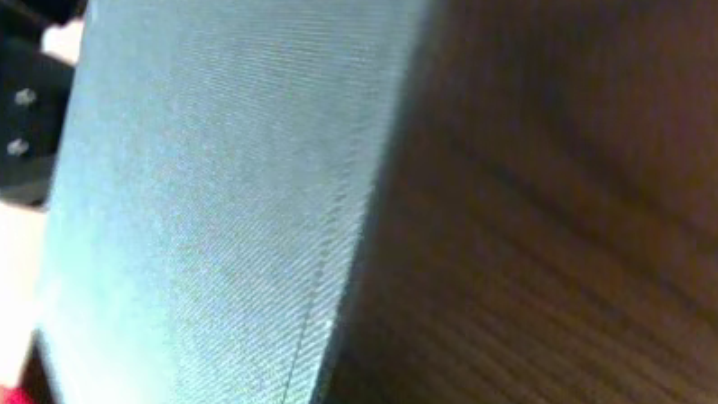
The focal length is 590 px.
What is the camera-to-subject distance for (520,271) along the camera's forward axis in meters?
0.16

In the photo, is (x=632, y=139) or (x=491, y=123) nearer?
(x=632, y=139)

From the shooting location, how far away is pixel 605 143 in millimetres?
151

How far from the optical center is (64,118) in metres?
0.24

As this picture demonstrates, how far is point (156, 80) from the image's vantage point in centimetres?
17.7

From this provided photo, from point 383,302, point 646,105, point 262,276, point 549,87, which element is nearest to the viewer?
point 262,276

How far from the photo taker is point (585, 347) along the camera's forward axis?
141 millimetres

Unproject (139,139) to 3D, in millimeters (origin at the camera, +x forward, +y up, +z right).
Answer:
(174, 18, -65)

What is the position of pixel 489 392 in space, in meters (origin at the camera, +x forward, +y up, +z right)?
(0.158, -0.052, 0.036)

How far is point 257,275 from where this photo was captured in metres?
0.12

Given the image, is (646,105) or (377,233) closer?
(646,105)

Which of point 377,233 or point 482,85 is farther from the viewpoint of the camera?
point 377,233

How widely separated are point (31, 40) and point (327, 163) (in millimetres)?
211

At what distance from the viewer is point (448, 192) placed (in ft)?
0.61

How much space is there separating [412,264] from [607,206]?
66mm

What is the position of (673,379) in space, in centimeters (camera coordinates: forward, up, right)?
(12.5, -3.8, 6.8)

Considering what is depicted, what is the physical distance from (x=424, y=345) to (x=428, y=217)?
4.1cm

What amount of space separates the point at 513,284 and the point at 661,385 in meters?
0.05

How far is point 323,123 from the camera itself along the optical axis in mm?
127

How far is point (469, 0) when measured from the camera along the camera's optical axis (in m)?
0.20

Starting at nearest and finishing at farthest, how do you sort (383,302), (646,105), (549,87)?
(646,105) < (549,87) < (383,302)

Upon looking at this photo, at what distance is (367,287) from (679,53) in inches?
4.59

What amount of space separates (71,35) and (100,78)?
9.6 centimetres
